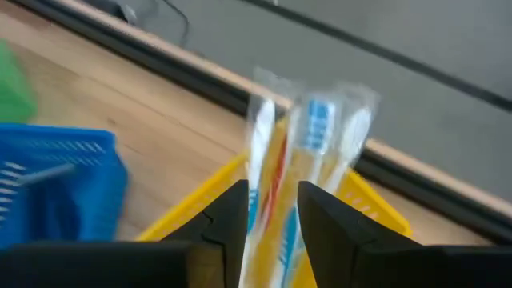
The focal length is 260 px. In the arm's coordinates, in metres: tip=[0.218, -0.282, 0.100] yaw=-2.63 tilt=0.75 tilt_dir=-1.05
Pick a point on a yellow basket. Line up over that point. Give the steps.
Yellow basket: at (376, 212)
Spot straight below the gripper: (272, 210)
Gap right in the picture ≈ 0.068 m
Gap up in the picture ≈ -0.001 m
Picture right, in the arm's axes = (cos(yaw), sin(yaw)) = (cos(-2.63), sin(-2.63)) = (-0.872, -0.490)
Picture up, in the arm's axes = (-sin(yaw), cos(yaw)) = (0.490, -0.872)
Move = gap right · picture right + gap up · picture up = 0.068 · (-0.872, -0.490) + (-0.001) · (0.490, -0.872) = (-0.060, -0.032) m
Target = tip + move = (0.218, -0.282) + (-0.060, -0.032) = (0.158, -0.314) m
Length of the move = √((-0.060)² + (-0.032)²) = 0.068 m
Lined up to begin with (within 0.02 m)? 0.068 ≥ 0.02, so no
